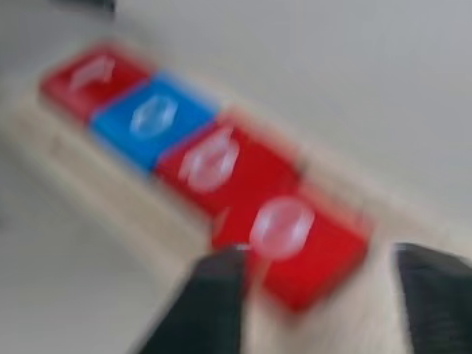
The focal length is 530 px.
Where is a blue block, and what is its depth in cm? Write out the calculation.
Location: (151, 119)
Endpoints: (117, 149), (190, 89)
Span in pixels = √((190 - 117)² + (149 - 89)²) = 94 px
Real span ≈ 3.0 cm
Depth = focal length · real span / span in pixels = 530 · 3.0 / 94 = 16.9 cm
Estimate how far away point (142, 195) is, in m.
0.15
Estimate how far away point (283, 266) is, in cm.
12.3
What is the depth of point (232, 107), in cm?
18.2
